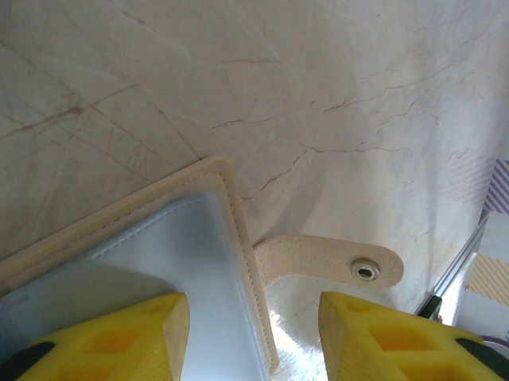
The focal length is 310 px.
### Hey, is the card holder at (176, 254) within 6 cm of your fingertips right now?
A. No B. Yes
B.

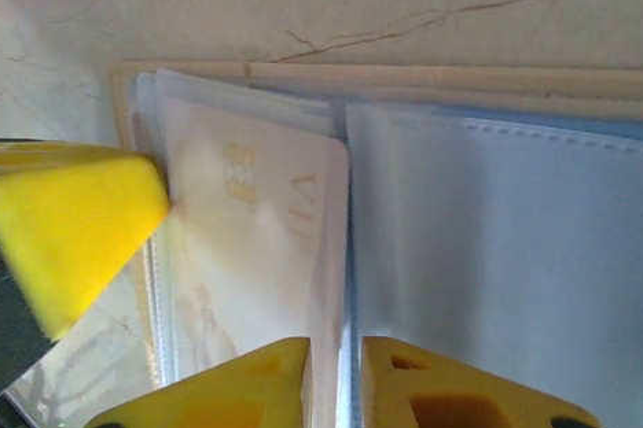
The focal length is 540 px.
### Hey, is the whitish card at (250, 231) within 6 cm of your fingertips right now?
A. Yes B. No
A.

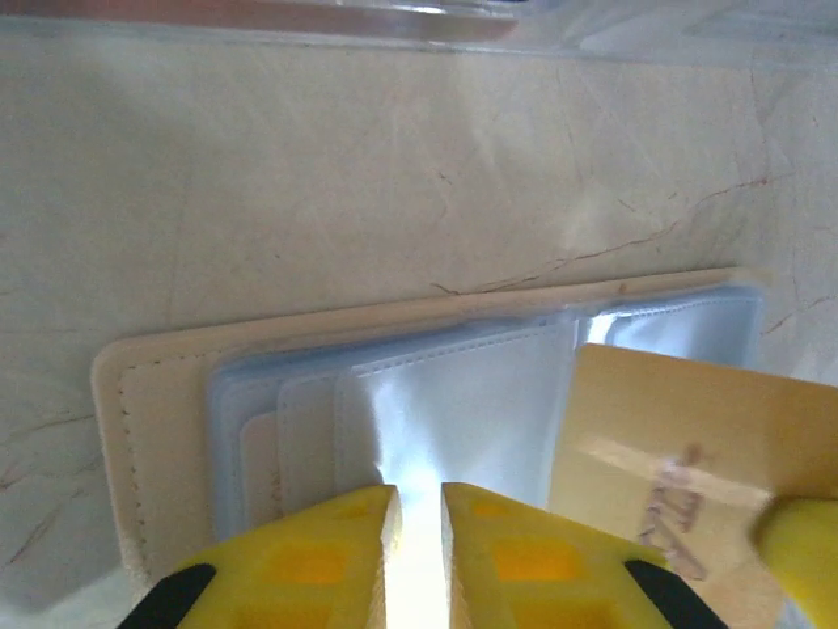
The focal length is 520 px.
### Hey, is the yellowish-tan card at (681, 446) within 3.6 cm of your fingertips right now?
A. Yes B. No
B.

